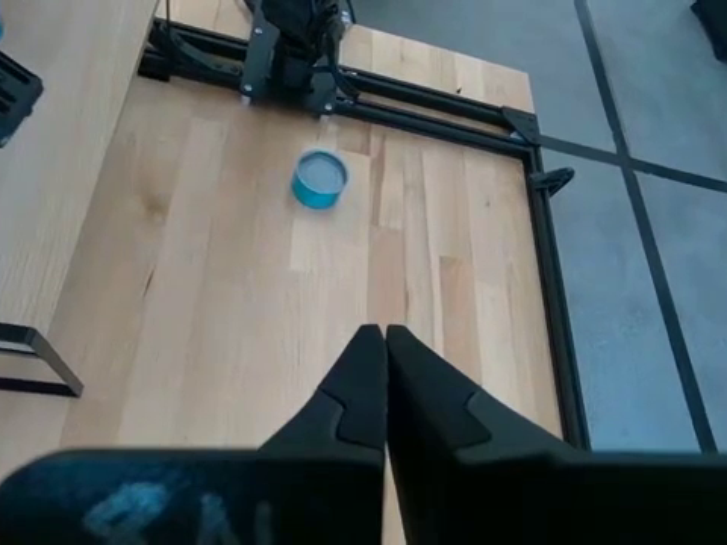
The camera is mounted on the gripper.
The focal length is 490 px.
The teal can @ (320, 179) and the table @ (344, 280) sit about 5in from each other.
